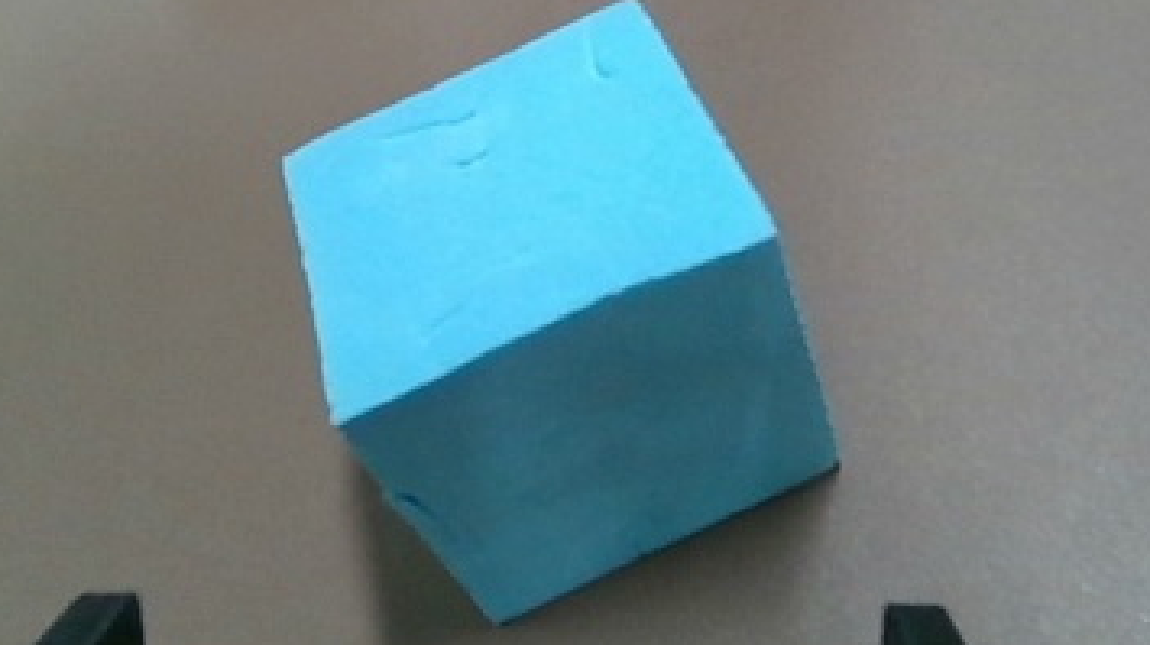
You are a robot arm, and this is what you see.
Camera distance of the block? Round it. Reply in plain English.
17 centimetres, roughly.

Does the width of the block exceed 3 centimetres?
Yes.

